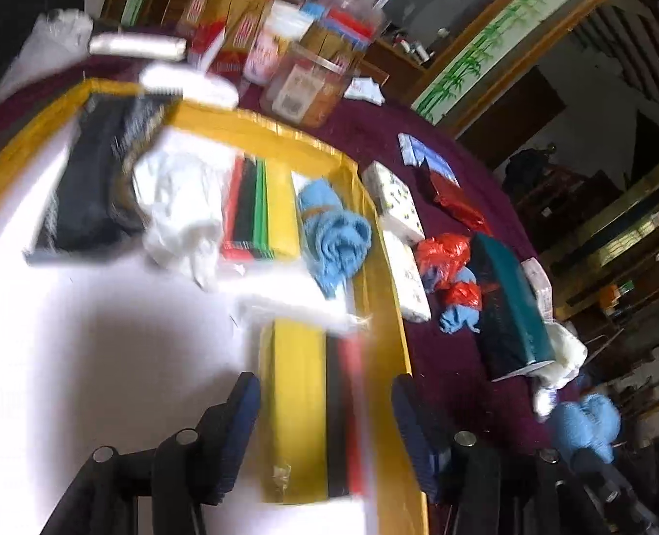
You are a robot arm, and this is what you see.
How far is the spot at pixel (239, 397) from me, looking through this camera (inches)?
Around 3.5in.

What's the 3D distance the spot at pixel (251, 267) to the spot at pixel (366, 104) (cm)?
Around 44.1cm.

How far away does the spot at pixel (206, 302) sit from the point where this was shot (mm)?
Around 139mm.

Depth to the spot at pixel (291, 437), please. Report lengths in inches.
Around 4.1in.

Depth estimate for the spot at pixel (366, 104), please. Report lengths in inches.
Around 18.6in.

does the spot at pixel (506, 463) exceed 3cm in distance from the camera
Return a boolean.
True

